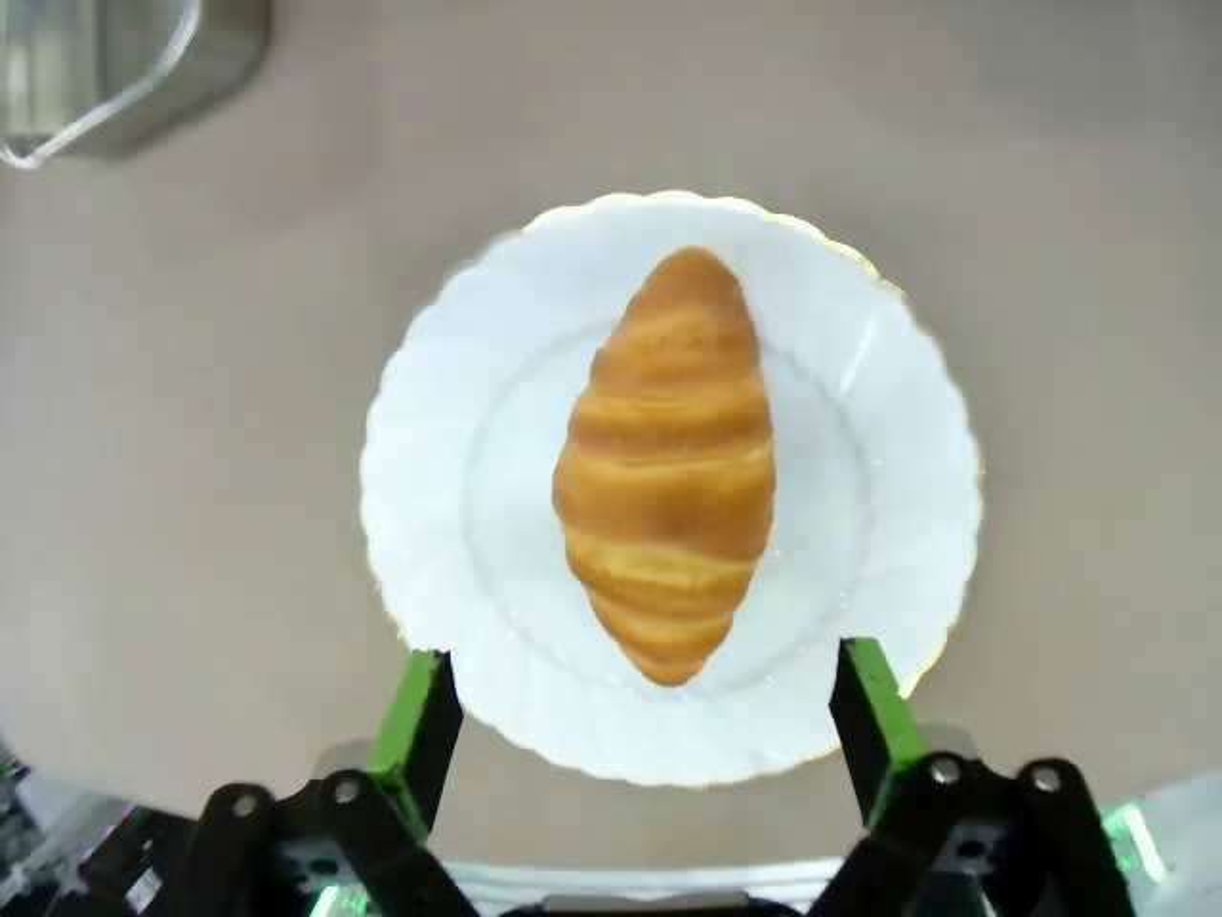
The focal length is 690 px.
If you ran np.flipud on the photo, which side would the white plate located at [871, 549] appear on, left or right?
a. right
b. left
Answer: a
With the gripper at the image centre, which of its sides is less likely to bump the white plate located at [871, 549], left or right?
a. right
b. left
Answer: b
